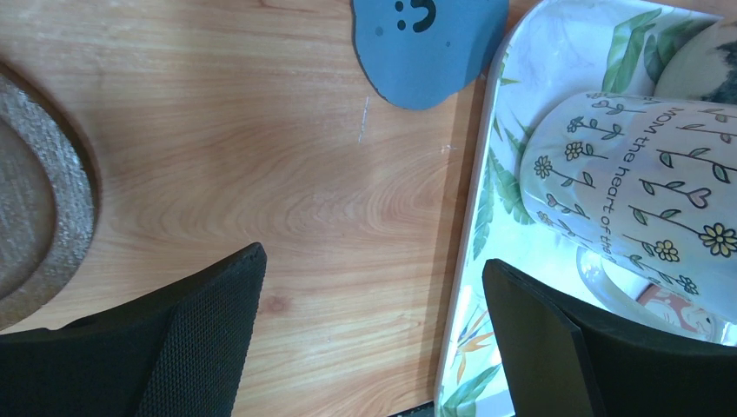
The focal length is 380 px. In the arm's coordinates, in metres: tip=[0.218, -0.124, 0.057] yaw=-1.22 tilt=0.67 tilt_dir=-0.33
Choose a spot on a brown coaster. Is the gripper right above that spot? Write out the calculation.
Brown coaster: pixel (47, 184)
Going straight down, the gripper lands at: (332, 217)
Offset right in the picture ≈ -0.106 m
Offset up in the picture ≈ 0.033 m
Picture right, in the arm's axes = (cos(yaw), sin(yaw)) = (cos(-1.22), sin(-1.22)) = (0.344, -0.939)
Picture up, in the arm's axes = (-sin(yaw), cos(yaw)) = (0.939, 0.344)
Move = offset right × picture right + offset up × picture up = -0.106 × (0.344, -0.939) + 0.033 × (0.939, 0.344) = (-0.005, 0.111) m
Target = tip + move = (0.218, -0.124) + (-0.005, 0.111) = (0.213, -0.013) m
Distance to move = √((-0.005)² + 0.111²) = 0.111 m
Lined up (within 0.02 m)? 0.111 ≥ 0.02, so no
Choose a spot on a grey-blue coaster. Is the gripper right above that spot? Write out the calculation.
Grey-blue coaster: pixel (426, 41)
Going straight down, the gripper lands at: (332, 217)
Offset right in the picture ≈ 0.045 m
Offset up in the picture ≈ 0.083 m
Picture right, in the arm's axes = (cos(yaw), sin(yaw)) = (cos(-1.22), sin(-1.22)) = (0.344, -0.939)
Picture up, in the arm's axes = (-sin(yaw), cos(yaw)) = (0.939, 0.344)
Move = offset right × picture right + offset up × picture up = 0.045 × (0.344, -0.939) + 0.083 × (0.939, 0.344) = (0.093, -0.014) m
Target = tip + move = (0.218, -0.124) + (0.093, -0.014) = (0.311, -0.138) m
Distance to move = √(0.093² + (-0.014)²) = 0.094 m
Lined up (within 0.02 m)? 0.094 ≥ 0.02, so no
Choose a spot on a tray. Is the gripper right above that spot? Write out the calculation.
Tray: pixel (569, 43)
Going straight down, the gripper lands at: (332, 217)
Offset right in the picture ≈ 0.140 m
Offset up in the picture ≈ 0.087 m
Picture right, in the arm's axes = (cos(yaw), sin(yaw)) = (cos(-1.22), sin(-1.22)) = (0.344, -0.939)
Picture up, in the arm's axes = (-sin(yaw), cos(yaw)) = (0.939, 0.344)
Move = offset right × picture right + offset up × picture up = 0.140 × (0.344, -0.939) + 0.087 × (0.939, 0.344) = (0.130, -0.102) m
Target = tip + move = (0.218, -0.124) + (0.130, -0.102) = (0.348, -0.226) m
Distance to move = √(0.130² + (-0.102)²) = 0.165 m
Lined up (within 0.02 m)? 0.165 ≥ 0.02, so no
